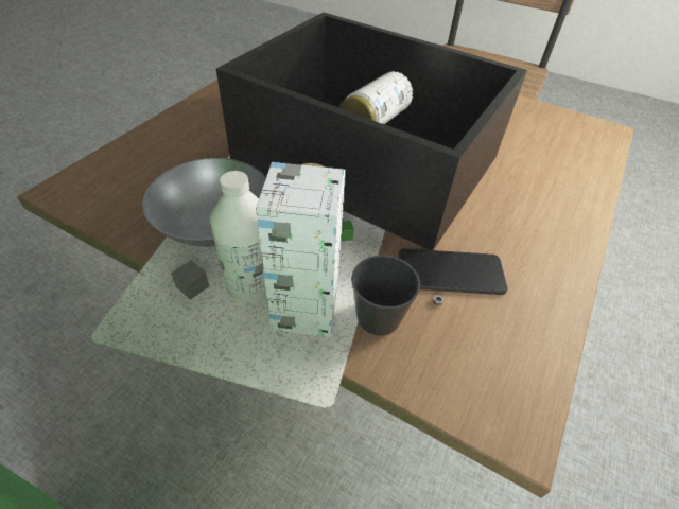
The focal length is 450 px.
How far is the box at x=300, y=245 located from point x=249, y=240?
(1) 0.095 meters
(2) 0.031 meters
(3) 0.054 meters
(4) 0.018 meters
(1) 0.095 meters
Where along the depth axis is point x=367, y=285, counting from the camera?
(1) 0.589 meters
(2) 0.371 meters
(1) 0.589 meters
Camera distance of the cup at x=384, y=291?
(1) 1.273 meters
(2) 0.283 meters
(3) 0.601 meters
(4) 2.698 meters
(3) 0.601 meters
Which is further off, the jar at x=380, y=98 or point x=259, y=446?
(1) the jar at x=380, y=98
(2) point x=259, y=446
(2) point x=259, y=446
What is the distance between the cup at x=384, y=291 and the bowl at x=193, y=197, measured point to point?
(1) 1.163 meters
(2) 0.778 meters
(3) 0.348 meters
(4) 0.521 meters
(3) 0.348 meters
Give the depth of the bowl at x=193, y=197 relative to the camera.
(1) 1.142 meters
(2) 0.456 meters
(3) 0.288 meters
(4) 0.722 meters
(4) 0.722 meters
